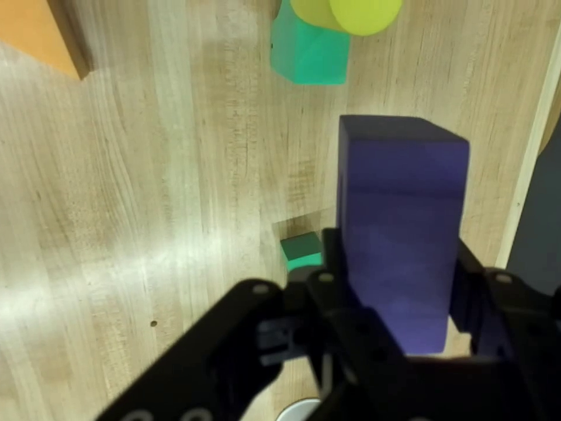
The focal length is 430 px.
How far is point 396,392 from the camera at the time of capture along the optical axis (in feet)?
0.24

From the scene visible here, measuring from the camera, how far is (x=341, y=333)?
92 millimetres

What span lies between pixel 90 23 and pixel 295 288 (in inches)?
11.10

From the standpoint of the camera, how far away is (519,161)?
458mm

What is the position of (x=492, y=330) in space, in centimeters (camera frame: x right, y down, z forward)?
(5.5, 3.1, 10.8)

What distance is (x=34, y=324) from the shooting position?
1.334 ft

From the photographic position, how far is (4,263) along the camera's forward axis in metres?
0.38

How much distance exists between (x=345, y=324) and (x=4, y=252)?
368 mm

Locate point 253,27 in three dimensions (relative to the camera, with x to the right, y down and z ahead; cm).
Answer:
(-2.1, -14.4, 34.0)

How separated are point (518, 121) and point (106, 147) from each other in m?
0.40

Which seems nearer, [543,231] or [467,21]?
[467,21]

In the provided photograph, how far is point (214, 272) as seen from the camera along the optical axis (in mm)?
427

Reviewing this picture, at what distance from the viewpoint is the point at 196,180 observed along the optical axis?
383mm

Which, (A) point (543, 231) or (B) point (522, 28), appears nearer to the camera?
(B) point (522, 28)

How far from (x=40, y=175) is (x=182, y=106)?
123mm

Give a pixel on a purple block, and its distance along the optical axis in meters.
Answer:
(404, 192), 0.135 meters

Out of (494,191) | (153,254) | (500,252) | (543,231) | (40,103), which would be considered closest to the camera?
(40,103)

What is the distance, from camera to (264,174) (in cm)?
39.5
